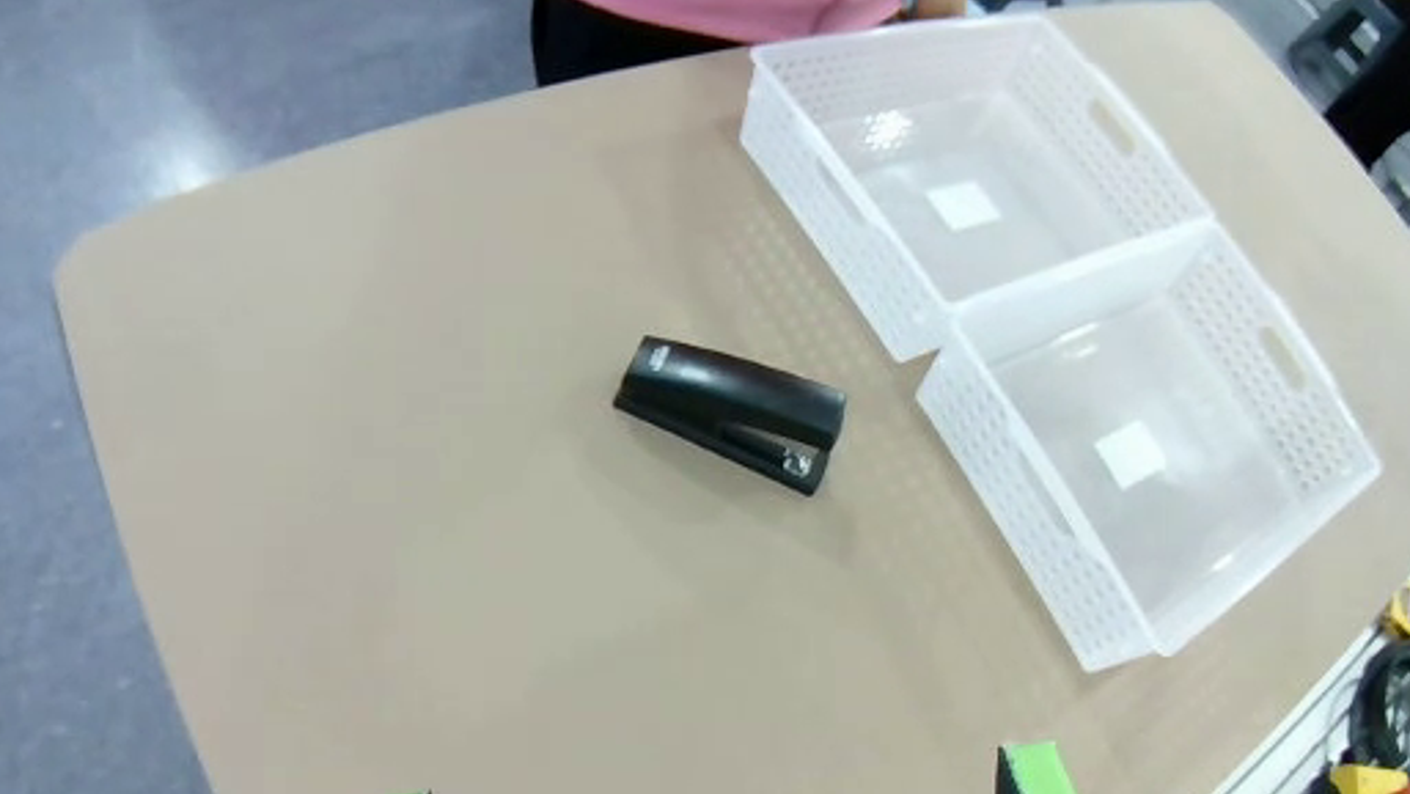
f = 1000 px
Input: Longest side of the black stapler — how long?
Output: 0.109 m.
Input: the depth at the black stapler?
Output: 0.496 m.
